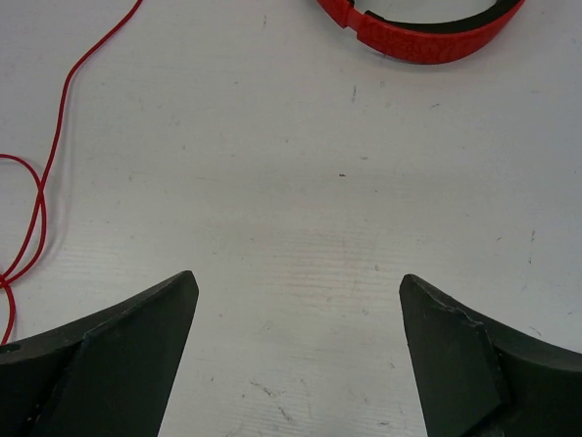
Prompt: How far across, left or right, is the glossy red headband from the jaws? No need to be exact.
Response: right by 8cm

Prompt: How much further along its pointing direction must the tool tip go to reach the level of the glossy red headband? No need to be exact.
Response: roughly 20cm

